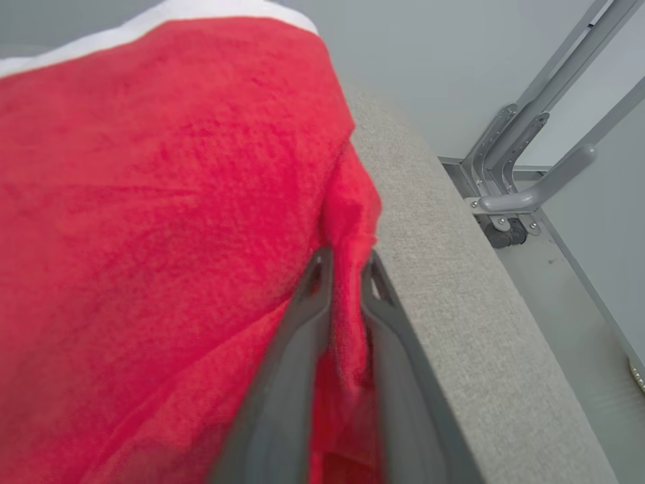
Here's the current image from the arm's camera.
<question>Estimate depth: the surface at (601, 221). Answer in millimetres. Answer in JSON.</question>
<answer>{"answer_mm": 576}</answer>
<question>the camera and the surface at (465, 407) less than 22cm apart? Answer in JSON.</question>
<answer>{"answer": true}</answer>
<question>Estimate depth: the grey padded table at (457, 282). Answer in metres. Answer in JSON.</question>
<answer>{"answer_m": 0.198}</answer>
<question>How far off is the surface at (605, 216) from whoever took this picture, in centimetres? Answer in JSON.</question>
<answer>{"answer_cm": 57.0}</answer>
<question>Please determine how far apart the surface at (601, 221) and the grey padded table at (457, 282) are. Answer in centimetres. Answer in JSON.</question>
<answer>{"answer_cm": 59.1}</answer>
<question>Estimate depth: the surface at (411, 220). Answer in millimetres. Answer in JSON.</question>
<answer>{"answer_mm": 209}</answer>
